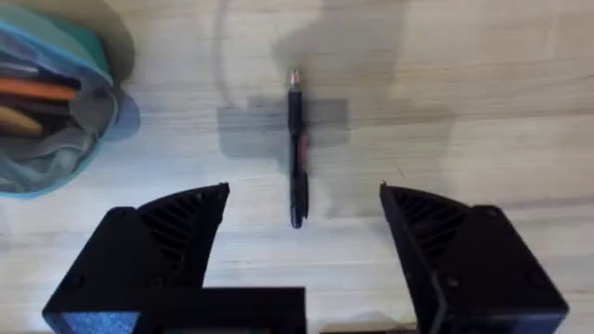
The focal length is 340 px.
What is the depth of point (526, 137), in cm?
28.5
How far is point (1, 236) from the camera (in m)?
0.331
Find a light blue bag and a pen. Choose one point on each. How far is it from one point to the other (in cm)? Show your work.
Light blue bag: pixel (42, 161), depth ≈ 22.9 cm
Pen: pixel (298, 149), depth ≈ 28.6 cm
Difference in the image plane ≈ 17.3 cm
Depth difference = 28.6 − 22.9 = 5.7 cm
Total distance = √(difference in the image plane² + depth difference²) = √(17.3² + 5.7²) = 18.2 cm
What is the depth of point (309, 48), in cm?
25.7
